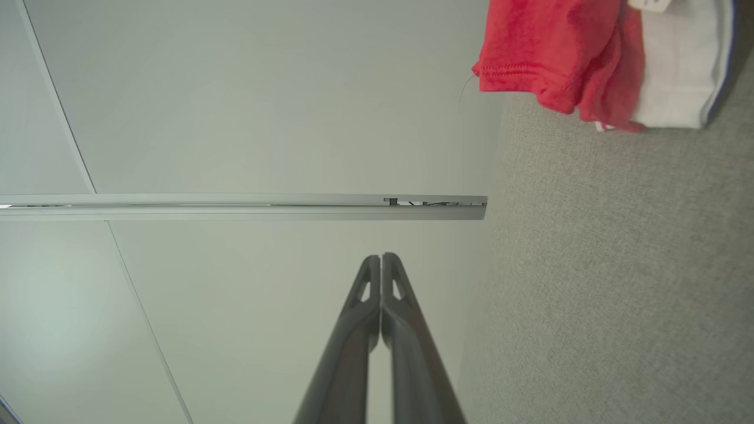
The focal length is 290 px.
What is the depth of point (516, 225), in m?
0.282
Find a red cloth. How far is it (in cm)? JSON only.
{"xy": [561, 53], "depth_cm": 15.0}
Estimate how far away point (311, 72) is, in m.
0.620
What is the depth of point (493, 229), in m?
0.340
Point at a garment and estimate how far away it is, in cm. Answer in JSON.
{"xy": [687, 33], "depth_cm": 11.0}
